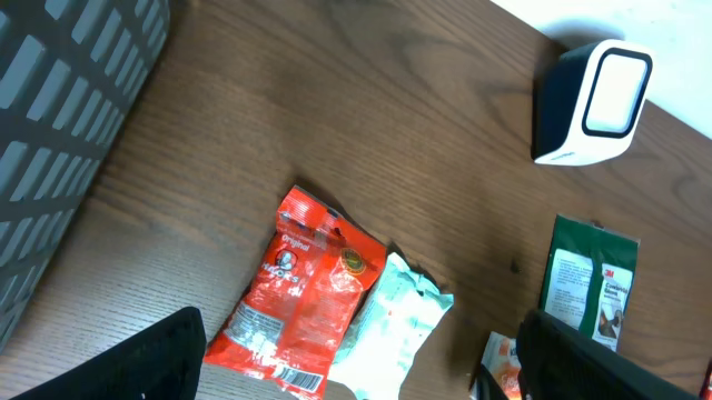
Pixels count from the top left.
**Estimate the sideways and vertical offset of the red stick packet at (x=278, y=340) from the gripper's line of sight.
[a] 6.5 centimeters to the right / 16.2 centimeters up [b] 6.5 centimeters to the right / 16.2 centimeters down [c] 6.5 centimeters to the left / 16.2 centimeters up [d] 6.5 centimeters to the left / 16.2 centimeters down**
[d]

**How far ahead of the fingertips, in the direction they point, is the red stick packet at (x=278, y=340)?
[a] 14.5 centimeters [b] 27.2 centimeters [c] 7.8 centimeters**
[a]

